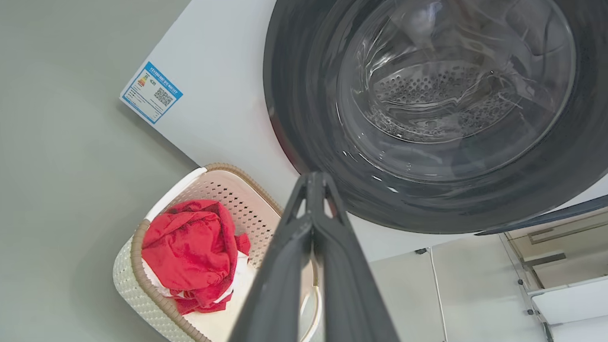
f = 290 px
> distance from camera to the spot at [494, 256]?
[A] 2634mm
[B] 4557mm
[A]
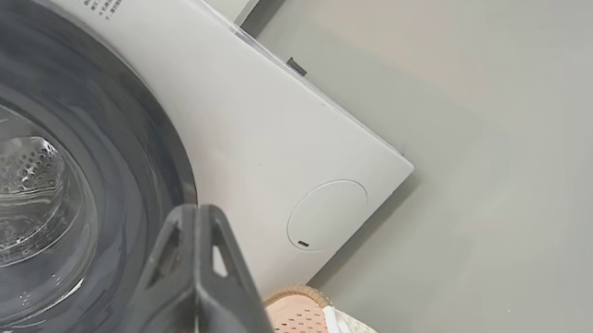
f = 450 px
> distance from camera to the spot at [525, 45]?
[A] 632mm
[B] 300mm
[A]
